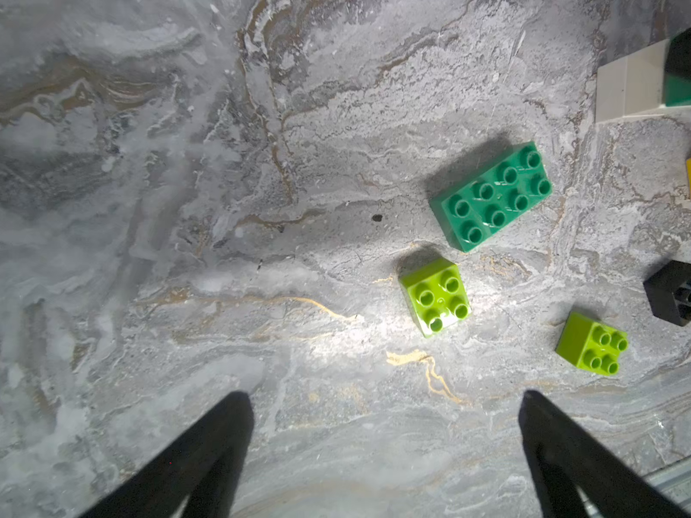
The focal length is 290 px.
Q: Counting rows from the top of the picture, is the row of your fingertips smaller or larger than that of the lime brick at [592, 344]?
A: Larger
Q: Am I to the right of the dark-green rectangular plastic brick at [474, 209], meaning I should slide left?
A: No
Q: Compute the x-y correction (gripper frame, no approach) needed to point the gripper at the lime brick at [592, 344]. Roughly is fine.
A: Right: 0.13 metres; down: 0.05 metres
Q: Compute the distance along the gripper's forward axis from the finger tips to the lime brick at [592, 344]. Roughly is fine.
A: ~0.08 metres
